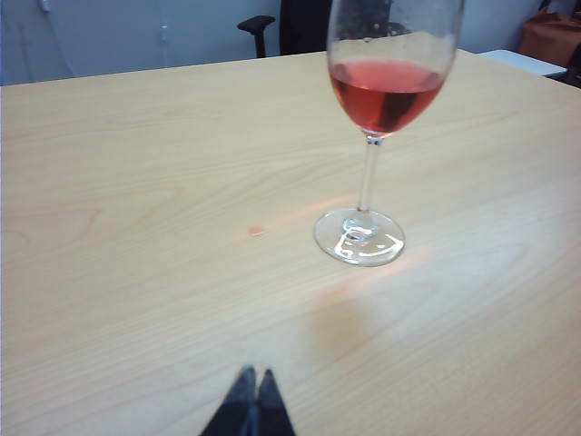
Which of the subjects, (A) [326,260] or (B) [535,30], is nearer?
(A) [326,260]

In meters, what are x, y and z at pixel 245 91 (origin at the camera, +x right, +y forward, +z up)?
(-0.080, 0.631, 0.195)

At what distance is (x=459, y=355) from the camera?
0.252 meters

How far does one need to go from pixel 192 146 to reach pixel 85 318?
9.97 inches

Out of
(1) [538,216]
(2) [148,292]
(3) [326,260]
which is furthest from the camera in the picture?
(1) [538,216]

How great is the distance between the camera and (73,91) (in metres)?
0.591

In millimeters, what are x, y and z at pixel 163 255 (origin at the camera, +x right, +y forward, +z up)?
(-102, 315, -28)

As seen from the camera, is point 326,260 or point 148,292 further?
point 326,260

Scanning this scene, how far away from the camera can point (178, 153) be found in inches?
17.83

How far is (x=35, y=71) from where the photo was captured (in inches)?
66.41

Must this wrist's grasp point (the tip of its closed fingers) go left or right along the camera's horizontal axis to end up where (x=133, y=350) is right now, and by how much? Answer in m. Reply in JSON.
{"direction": "left", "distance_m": 0.088}

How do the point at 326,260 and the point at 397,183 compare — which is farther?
the point at 397,183

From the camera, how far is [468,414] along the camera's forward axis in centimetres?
22.2

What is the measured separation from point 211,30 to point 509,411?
6.848ft

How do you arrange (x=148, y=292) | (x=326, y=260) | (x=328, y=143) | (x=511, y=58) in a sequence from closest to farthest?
(x=148, y=292)
(x=326, y=260)
(x=328, y=143)
(x=511, y=58)

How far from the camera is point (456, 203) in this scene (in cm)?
39.8

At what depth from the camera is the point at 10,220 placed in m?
0.341

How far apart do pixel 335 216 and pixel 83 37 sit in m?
1.792

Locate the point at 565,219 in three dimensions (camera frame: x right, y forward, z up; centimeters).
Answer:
(24.6, 38.1, 0.0)

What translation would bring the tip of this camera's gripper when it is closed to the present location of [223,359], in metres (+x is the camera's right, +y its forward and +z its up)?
(-0.035, 0.148, -0.045)

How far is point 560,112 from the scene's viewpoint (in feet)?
2.041

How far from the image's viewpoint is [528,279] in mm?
312

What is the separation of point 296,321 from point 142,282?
0.113m

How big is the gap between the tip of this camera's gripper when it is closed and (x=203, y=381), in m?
0.152

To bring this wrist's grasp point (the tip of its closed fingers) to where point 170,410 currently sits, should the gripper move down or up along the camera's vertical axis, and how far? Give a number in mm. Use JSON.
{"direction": "down", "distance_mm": 62}

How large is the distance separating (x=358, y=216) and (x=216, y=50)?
1931 millimetres

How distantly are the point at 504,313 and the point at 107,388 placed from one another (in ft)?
0.828
